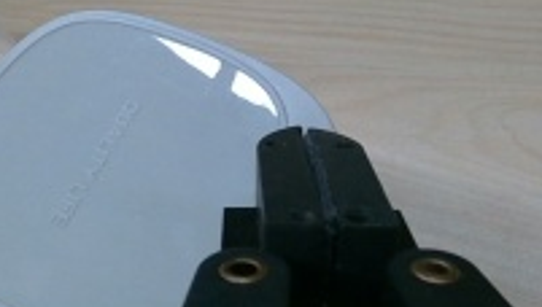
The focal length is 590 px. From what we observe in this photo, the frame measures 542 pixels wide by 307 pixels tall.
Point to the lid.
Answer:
(98,181)

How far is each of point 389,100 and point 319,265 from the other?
195 mm

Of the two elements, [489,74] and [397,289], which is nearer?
[397,289]

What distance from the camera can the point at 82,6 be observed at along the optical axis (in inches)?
15.77

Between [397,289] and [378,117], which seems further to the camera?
[378,117]

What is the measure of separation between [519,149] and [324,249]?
17.7cm

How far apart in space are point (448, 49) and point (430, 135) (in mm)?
48

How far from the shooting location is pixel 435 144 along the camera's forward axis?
9.71 inches

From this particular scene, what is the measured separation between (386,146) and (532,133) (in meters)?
0.057

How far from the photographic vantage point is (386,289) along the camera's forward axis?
0.074 metres

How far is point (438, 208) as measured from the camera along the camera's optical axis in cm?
23.0

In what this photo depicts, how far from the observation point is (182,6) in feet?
1.184

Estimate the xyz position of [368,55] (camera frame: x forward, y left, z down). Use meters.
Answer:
(0.287, -0.047, -0.048)

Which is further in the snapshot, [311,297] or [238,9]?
[238,9]

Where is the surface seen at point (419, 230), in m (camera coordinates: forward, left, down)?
(0.228, -0.057, 0.030)

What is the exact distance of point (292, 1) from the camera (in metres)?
0.328

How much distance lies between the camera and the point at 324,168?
0.095 m

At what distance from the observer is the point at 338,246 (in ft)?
0.259
